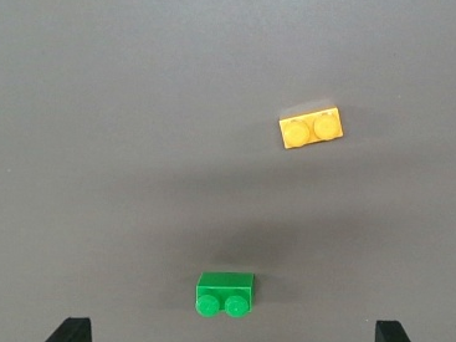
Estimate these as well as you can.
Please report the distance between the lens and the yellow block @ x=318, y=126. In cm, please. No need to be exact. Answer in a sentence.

The yellow block @ x=318, y=126 lies at roughly 49 centimeters from the camera.

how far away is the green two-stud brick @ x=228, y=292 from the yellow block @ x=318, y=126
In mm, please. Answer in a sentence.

The green two-stud brick @ x=228, y=292 lies at a distance from the yellow block @ x=318, y=126 of about 211 millimeters.

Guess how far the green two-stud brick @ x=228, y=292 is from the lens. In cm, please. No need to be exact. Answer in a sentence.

The depth of the green two-stud brick @ x=228, y=292 is 54 centimeters.

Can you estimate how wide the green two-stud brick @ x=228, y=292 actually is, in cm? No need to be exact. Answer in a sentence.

To fit around the green two-stud brick @ x=228, y=292, the fingers should spread 6 centimeters.

